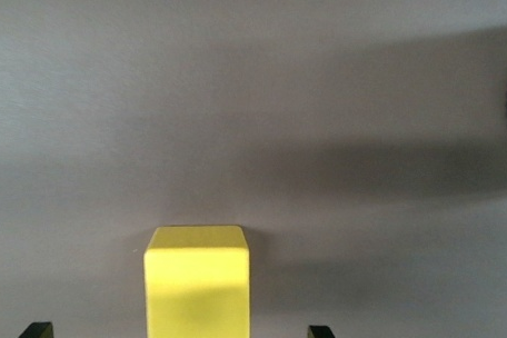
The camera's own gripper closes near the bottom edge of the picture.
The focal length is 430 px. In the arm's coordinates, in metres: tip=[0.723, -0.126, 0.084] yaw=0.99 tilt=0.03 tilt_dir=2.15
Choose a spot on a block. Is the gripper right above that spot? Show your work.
Block: pixel (196, 286)
Going straight down, the gripper lands at: (188, 298)
Offset right in the picture ≈ 0.003 m
Offset up in the picture ≈ 0.006 m
Picture right, in the arm's axes = (cos(yaw), sin(yaw)) = (cos(0.99), sin(0.99)) = (0.549, 0.836)
Picture up, in the arm's axes = (-sin(yaw), cos(yaw)) = (-0.836, 0.549)
Move = offset right × picture right + offset up × picture up = 0.003 × (0.549, 0.836) + 0.006 × (-0.836, 0.549) = (-0.003, 0.006) m
New position = tip + move = (0.723, -0.126) + (-0.003, 0.006) = (0.720, -0.120) m
Length of the move = √((-0.003)² + 0.006²) = 0.007 m
Lined up (within 0.02 m)? 0.007 < 0.02, so yes
